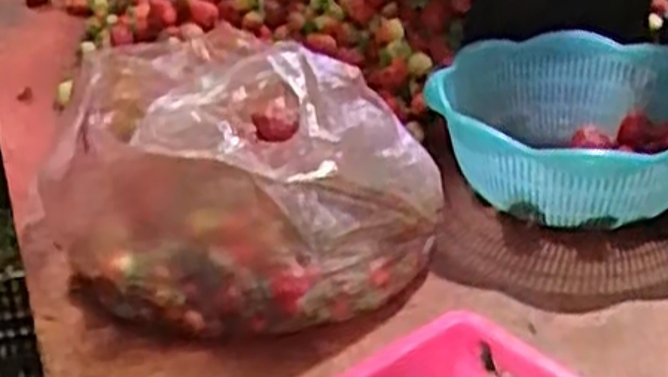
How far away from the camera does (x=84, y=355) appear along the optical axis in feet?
2.30

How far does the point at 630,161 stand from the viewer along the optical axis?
2.675 ft

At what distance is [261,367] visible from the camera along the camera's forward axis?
69.9 cm

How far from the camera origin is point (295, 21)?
1175 mm

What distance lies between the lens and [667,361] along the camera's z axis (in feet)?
2.35

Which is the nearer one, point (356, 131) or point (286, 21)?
point (356, 131)

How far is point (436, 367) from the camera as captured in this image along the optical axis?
0.60 metres

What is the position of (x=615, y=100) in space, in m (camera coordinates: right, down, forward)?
(0.278, -0.088, 1.029)

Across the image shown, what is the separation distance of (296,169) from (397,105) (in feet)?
1.31

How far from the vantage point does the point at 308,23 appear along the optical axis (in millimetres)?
1187

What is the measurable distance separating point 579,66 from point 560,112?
0.161 ft

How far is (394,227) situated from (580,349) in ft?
0.52

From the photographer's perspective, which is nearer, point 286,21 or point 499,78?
point 499,78

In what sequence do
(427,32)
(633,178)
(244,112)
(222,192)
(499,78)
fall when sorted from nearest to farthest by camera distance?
(222,192) → (633,178) → (244,112) → (499,78) → (427,32)

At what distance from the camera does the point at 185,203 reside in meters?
0.71

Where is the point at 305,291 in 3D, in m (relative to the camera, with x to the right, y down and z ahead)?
(-0.020, 0.072, 0.707)

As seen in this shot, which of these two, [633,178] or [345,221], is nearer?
[345,221]

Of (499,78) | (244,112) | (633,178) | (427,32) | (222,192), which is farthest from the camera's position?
(427,32)

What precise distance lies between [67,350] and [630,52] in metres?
0.63

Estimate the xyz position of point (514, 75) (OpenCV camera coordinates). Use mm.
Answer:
(177, -112, 1012)

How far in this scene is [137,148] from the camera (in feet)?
2.14

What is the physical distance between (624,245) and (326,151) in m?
0.29

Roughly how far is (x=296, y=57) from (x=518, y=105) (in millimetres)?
353
